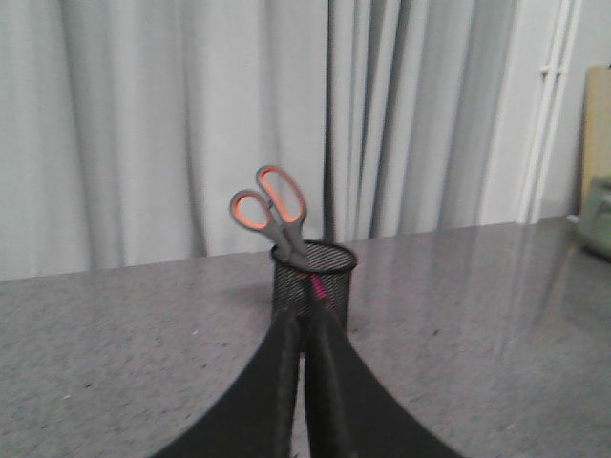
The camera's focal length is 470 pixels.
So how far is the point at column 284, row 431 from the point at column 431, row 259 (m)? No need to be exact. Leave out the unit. 0.74
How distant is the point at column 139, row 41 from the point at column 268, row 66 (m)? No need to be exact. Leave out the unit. 0.18
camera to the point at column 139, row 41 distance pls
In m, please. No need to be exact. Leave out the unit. 0.56
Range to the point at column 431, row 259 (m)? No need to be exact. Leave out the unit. 0.78
